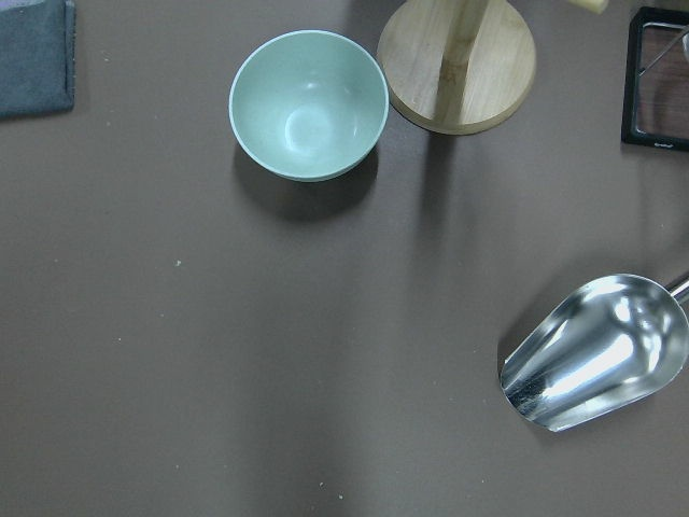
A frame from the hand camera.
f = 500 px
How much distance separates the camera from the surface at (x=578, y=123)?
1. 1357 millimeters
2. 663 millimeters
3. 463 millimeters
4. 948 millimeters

3.

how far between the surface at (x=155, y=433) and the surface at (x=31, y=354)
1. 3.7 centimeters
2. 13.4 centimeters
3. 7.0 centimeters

2.

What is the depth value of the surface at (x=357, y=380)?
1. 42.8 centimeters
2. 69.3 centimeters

1.

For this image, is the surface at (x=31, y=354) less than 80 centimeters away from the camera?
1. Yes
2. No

1.

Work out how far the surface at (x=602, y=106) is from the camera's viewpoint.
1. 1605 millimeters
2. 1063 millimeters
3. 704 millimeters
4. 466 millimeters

4.

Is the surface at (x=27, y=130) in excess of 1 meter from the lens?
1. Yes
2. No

2.

